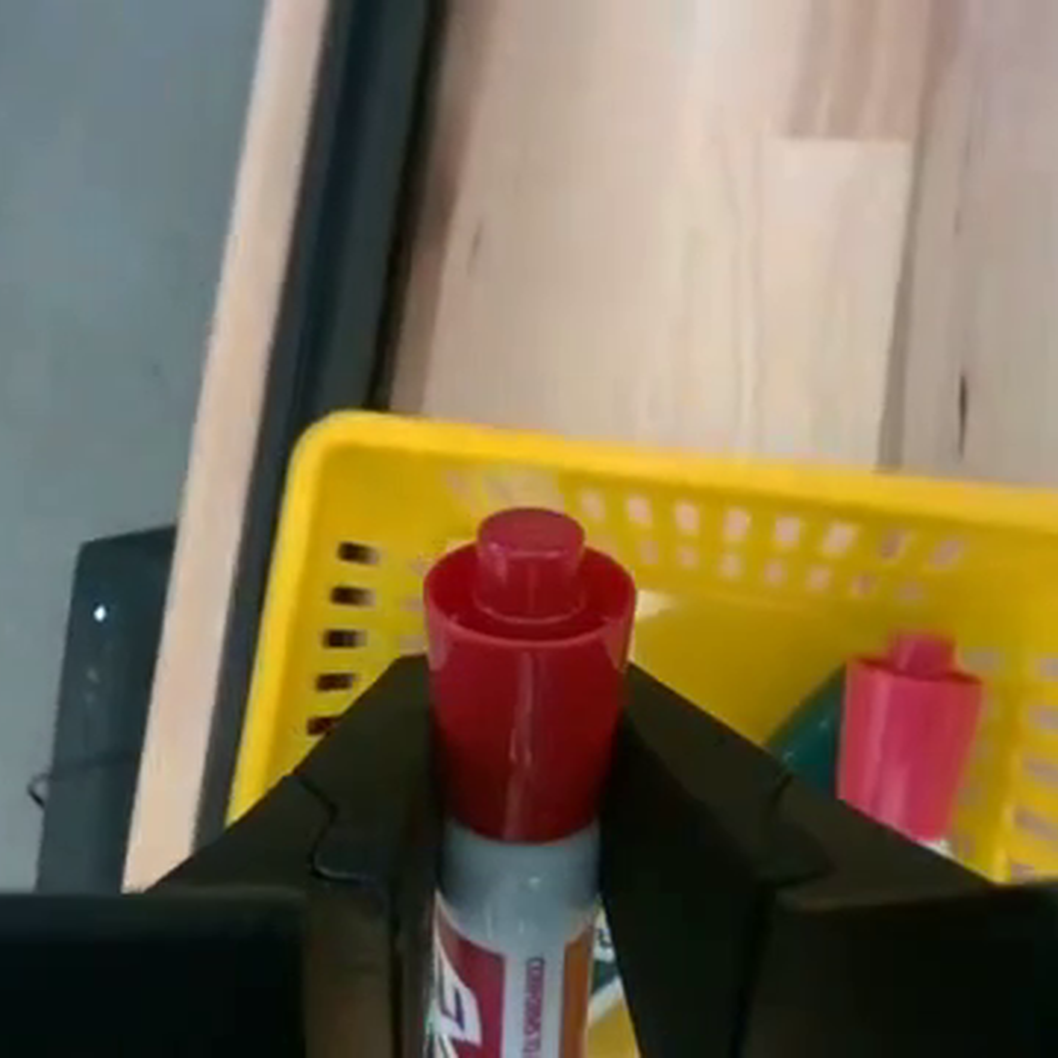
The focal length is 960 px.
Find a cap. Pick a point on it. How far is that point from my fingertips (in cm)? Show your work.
Where the fingertips would meet: pixel (517, 704), depth: about 11.0 cm
Cap: pixel (530, 598), depth: about 7.7 cm
Forward = object depth - fingertip depth = 7.7 - 11.0 = -3.3 cm
Right of the fingertips: about -0.2 cm
Down from the fingertips: about -1.4 cm
Total distance = sqrt(forward^2 + right^2 + down^2) = sqrt((-3.3)^2 + (-0.2)^2 + (-1.4)^2) = 3.6 cm
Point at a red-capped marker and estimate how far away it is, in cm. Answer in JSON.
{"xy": [909, 715], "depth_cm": 13.5}
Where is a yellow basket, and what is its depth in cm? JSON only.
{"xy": [792, 559], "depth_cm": 14.5}
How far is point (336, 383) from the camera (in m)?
0.191
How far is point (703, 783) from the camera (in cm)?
7.3
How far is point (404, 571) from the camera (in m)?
0.160
